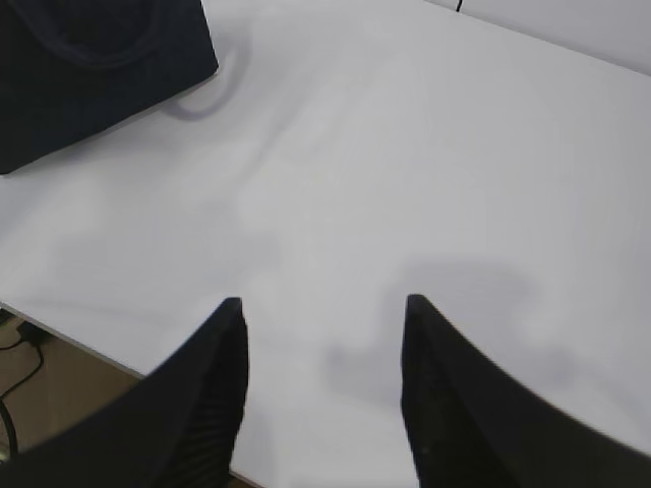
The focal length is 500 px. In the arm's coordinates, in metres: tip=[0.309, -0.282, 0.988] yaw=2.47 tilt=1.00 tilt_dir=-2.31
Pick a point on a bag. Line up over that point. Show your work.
Bag: pixel (86, 63)
Spot straight below the gripper: (280, 468)
Gap right in the picture ≈ -0.160 m
Gap up in the picture ≈ 0.277 m
Picture right, in the arm's axes = (cos(yaw), sin(yaw)) = (cos(2.47), sin(2.47)) = (-0.783, 0.622)
Picture up, in the arm's axes = (-sin(yaw), cos(yaw)) = (-0.622, -0.783)
Move = gap right · picture right + gap up · picture up = -0.160 · (-0.783, 0.622) + 0.277 · (-0.622, -0.783) = (-0.047, -0.316) m
Goal = tip + move = (0.309, -0.282) + (-0.047, -0.316) = (0.262, -0.598) m
Length of the move = √((-0.047)² + (-0.316)²) = 0.319 m
Lined up to begin with (within 0.02 m)? 0.319 ≥ 0.02, so no
